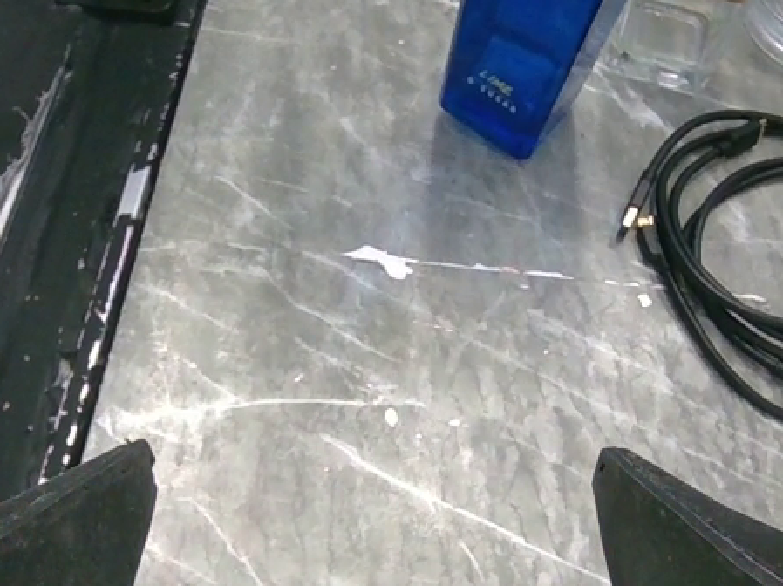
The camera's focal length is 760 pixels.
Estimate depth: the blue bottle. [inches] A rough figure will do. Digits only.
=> 13
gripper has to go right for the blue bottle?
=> Yep.
